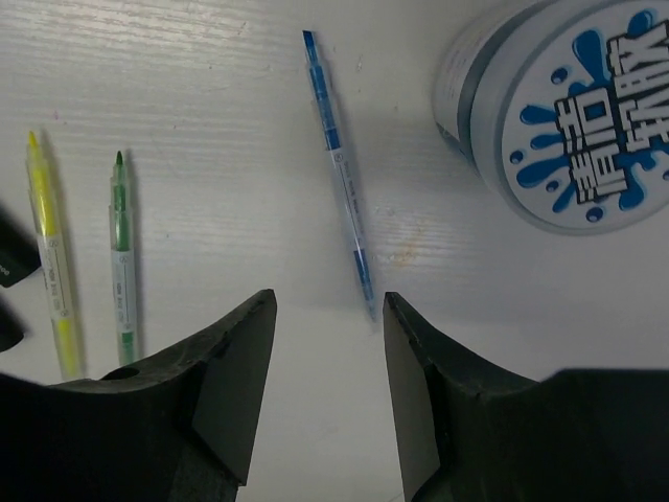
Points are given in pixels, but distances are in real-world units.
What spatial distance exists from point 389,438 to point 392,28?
0.238m

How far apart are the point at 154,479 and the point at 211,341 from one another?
3.6cm

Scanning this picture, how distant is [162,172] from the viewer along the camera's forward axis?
18.0 centimetres

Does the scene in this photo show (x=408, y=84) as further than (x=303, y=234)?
No

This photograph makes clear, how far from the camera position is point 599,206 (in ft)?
0.384

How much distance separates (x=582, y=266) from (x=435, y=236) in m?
0.081

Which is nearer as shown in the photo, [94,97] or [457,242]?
[94,97]

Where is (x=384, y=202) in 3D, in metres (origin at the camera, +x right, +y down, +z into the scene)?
(0.019, -0.021, 0.190)

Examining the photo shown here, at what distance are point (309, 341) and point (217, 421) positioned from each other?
143 mm

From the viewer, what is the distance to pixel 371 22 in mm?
155

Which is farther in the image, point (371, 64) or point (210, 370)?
point (371, 64)

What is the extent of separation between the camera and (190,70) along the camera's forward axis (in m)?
0.161

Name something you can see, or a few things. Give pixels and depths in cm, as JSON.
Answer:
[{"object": "thin blue pen", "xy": [339, 167], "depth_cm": 18.1}, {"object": "thin yellow pen", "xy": [51, 251], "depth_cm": 19.3}, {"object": "table", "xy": [209, 63], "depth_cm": 16.0}, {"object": "thin green pen", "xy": [122, 251], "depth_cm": 19.3}]

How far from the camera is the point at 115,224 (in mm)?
186

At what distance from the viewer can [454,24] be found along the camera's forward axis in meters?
0.156

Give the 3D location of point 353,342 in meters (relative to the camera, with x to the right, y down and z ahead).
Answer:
(0.006, 0.052, 0.229)

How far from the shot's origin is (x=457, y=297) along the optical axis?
0.217 meters

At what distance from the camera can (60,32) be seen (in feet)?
0.503
